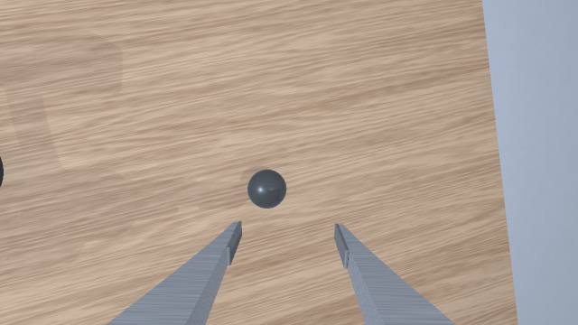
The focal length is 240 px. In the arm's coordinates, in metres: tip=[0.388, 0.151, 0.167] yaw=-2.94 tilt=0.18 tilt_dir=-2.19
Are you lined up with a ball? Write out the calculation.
Ball: pixel (266, 189)
Spot straight below the gripper: (277, 198)
Offset right in the picture ≈ -0.012 m
Offset up in the picture ≈ 0.012 m
Picture right, in the arm's axes = (cos(yaw), sin(yaw)) = (cos(-2.94), sin(-2.94)) = (-0.980, -0.200)
Picture up, in the arm's axes = (-sin(yaw), cos(yaw)) = (0.200, -0.980)
Move = offset right × picture right + offset up × picture up = -0.012 × (-0.980, -0.200) + 0.012 × (0.200, -0.980) = (0.014, -0.009) m
New position = tip + move = (0.388, 0.151) + (0.014, -0.009) = (0.402, 0.142) m
Distance to move = √(0.014² + (-0.009)²) = 0.017 m
Lined up (within 0.02 m)? 0.017 < 0.02, so yes
